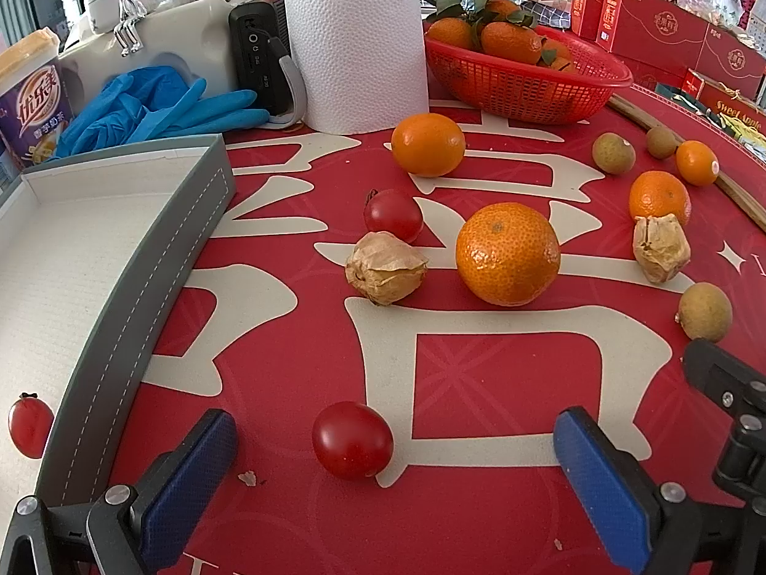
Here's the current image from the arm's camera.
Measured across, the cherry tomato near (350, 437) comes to 0.9 inches.
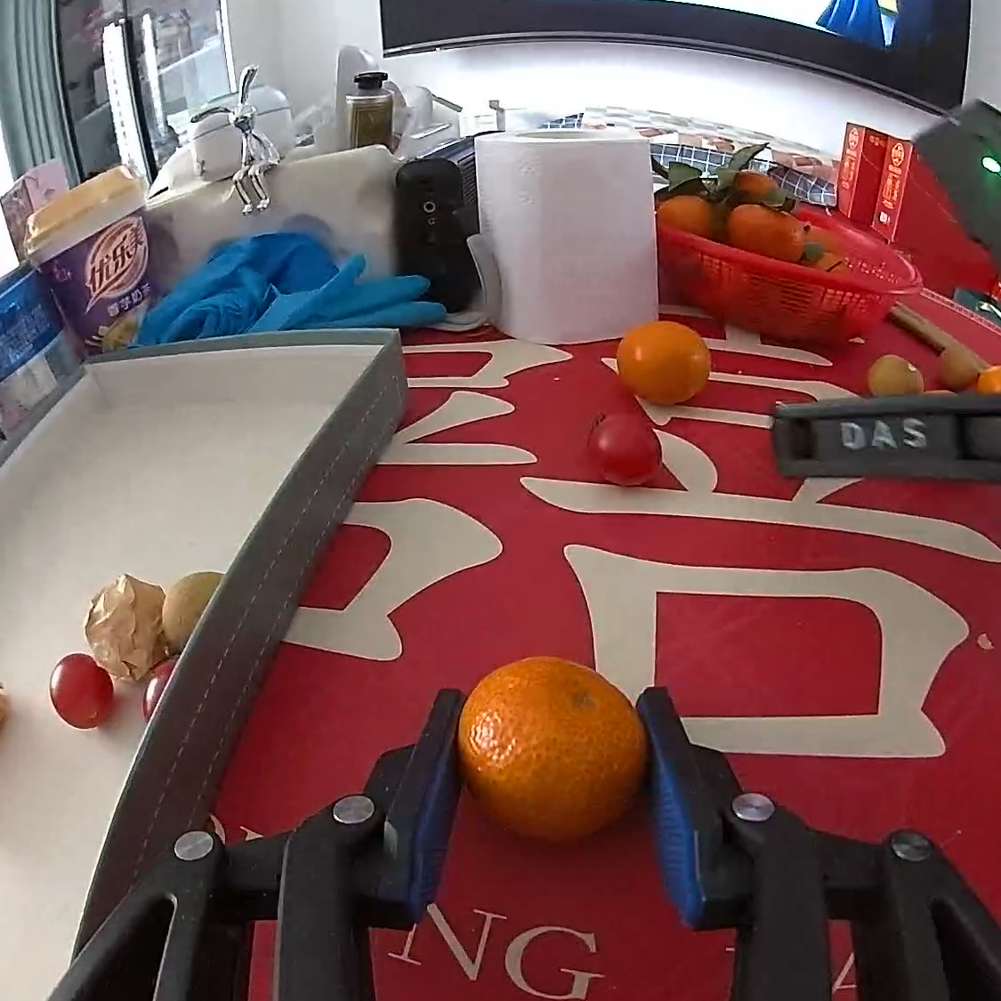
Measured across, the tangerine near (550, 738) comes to 1.4 inches.
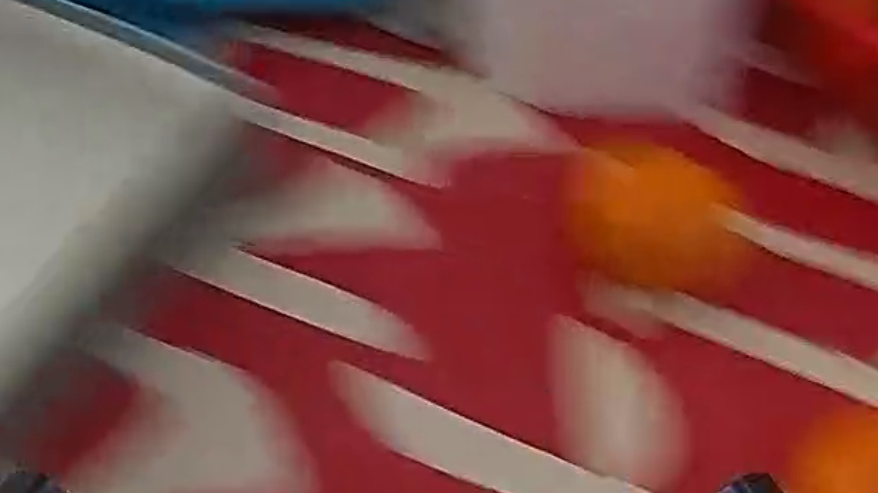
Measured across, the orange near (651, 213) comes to 1.7 inches.
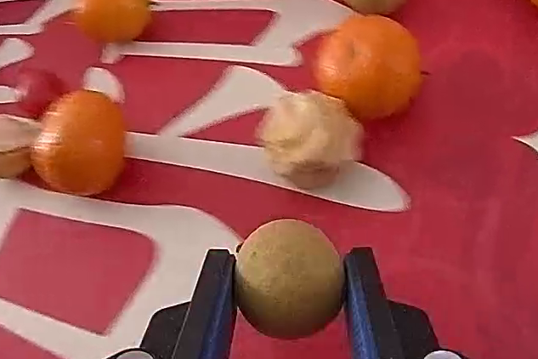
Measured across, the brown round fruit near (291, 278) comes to 0.9 inches.
